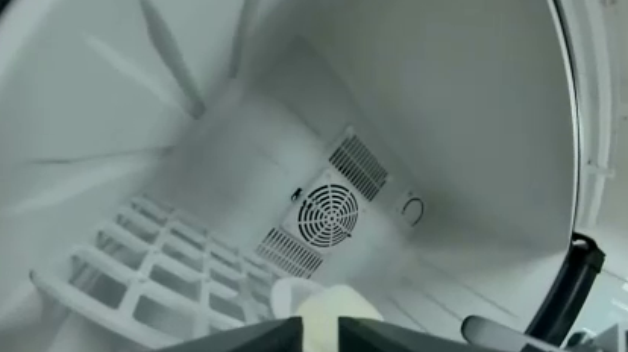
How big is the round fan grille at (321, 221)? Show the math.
Real size ≈ 8.0 cm
Opposite edges: (305, 238), (351, 192)
Size in the image = sqrt((351 - 305)^2 + (238 - 192)^2) = 65 px
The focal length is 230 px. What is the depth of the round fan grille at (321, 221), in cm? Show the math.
Distance from the camera = focal length * real size / size in the image = 230 * 8.0 / 65 = 28.3 cm
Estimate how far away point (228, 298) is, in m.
0.132
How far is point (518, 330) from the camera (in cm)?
19.9
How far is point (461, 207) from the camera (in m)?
0.306
